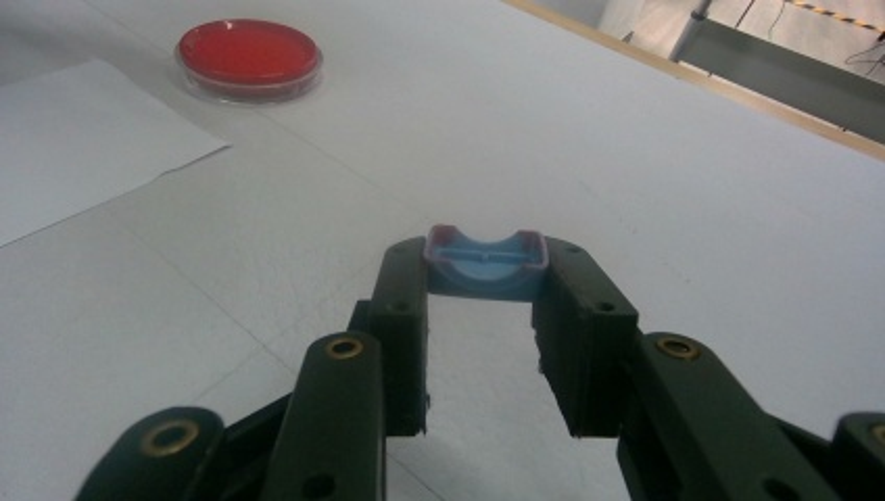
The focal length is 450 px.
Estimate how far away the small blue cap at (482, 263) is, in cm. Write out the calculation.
Real size ≈ 2.2 cm
Edge pixels: (426, 260), (544, 267)
Size in pixels = sqrt((544 - 426)^2 + (267 - 260)^2) = 118 px
Depth = focal length * real size / size in pixels = 450 * 2.2 / 118 = 8.4 cm
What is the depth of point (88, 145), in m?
0.203
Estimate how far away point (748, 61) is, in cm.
140.5
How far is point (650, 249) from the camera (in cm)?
22.1
